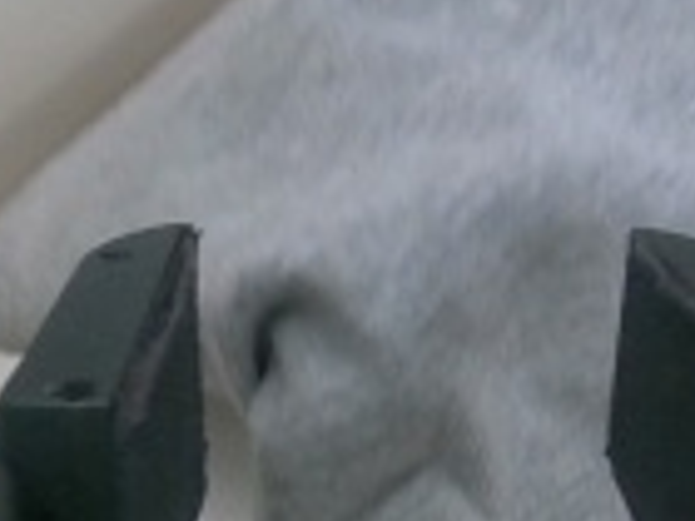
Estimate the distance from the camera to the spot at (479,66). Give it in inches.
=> 6.2
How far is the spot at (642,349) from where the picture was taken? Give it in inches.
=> 3.9
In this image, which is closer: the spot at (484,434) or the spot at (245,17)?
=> spot at (484,434)
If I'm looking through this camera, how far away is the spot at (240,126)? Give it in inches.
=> 6.2
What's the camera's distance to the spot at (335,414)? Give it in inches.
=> 5.1
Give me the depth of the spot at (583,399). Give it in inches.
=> 5.2
